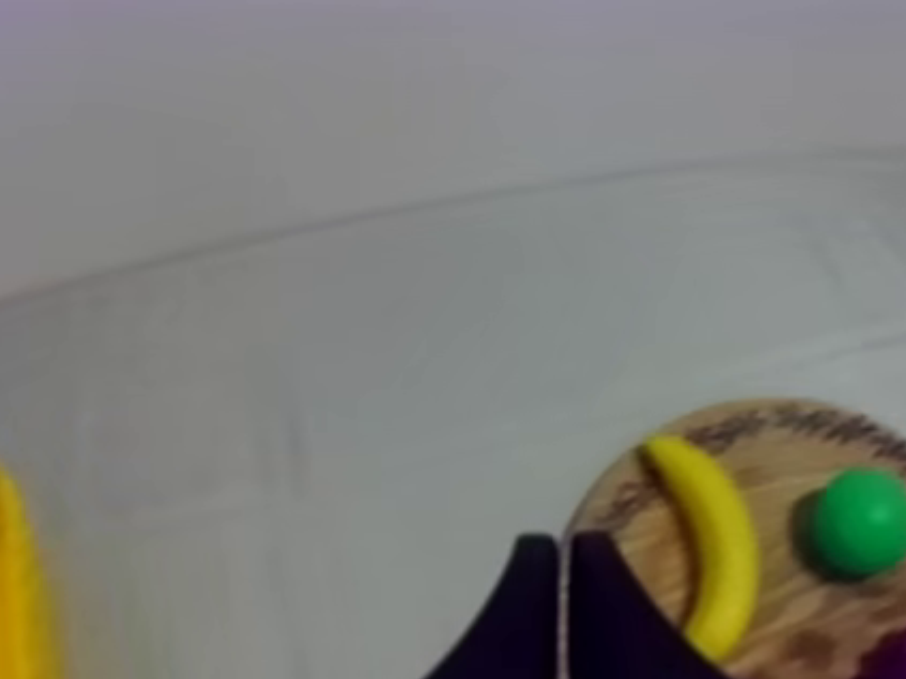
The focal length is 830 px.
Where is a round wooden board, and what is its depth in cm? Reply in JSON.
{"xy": [784, 442], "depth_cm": 57.2}
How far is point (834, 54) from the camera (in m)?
0.644
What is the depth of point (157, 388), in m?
0.536
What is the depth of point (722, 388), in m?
0.601
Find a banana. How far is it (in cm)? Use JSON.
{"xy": [699, 485], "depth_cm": 51.2}
